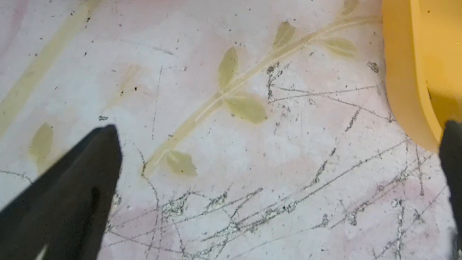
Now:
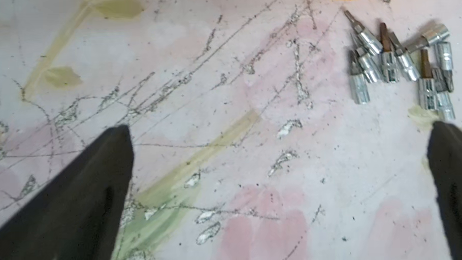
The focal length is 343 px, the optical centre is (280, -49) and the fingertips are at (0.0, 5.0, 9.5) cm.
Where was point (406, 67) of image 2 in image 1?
out of view
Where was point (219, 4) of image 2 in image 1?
[334, 136]
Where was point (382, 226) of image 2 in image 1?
out of view
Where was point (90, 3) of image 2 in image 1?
[223, 96]
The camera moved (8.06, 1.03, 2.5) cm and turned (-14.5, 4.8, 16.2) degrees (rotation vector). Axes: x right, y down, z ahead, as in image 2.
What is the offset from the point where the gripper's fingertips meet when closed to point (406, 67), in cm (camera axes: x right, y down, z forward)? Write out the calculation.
Match in image 1: out of view, so can't triangulate
Depth by eye: about 24.1 cm
Right of the camera: about 8.9 cm
Down from the camera: about 7.6 cm
Offset = (right, down, depth) - fingertips = (8.9, 7.6, 24.1) - (0.0, 5.0, 9.5) = (8.9, 2.6, 14.6) cm
Between the fingers? no
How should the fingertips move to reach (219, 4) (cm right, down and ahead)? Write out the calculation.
Match in image 1: (334, 136)
Lens distortion: small
Corrected for the turn = (334, 136) rotated by (14.5, -4.8, -16.2) degrees = (335, 19)
Shift in x = 335 - 219 = 116 px
Pixels from centre = 335 - 280 = 55 px
Depth = (focal length * move right - pixels from centre * move ahead) / shift = (343 * 8.06 - 55 * 2.5) / 116 = (2764.58 - 137.5) / 116 = 2627.08 / 116 = 22.6 cm
Right of the camera: about -4.0 cm
Down from the camera: about 3.3 cm
Offset = (right, down, depth) - fingertips = (-4.0, 3.3, 22.6) - (0.0, 5.0, 9.5) = (-4.0, -1.7, 13.1) cm
Between the fingers? no
